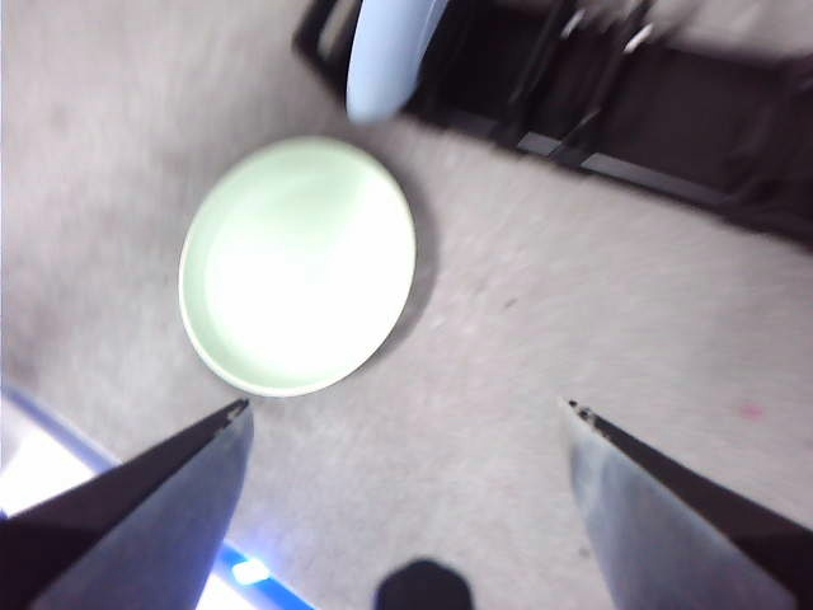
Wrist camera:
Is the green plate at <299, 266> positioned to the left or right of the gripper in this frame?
left

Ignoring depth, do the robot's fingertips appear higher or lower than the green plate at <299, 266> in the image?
lower

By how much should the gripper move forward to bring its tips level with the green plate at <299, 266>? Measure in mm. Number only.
324

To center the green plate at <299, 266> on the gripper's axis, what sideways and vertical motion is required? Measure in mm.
left by 94, down by 66

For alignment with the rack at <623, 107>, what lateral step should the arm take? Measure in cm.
right by 14.3

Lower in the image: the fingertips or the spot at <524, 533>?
the spot at <524, 533>

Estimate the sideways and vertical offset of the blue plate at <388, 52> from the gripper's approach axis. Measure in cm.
left by 1.5, up by 8.6

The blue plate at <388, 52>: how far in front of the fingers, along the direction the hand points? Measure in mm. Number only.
220

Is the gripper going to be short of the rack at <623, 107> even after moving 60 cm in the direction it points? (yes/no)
no

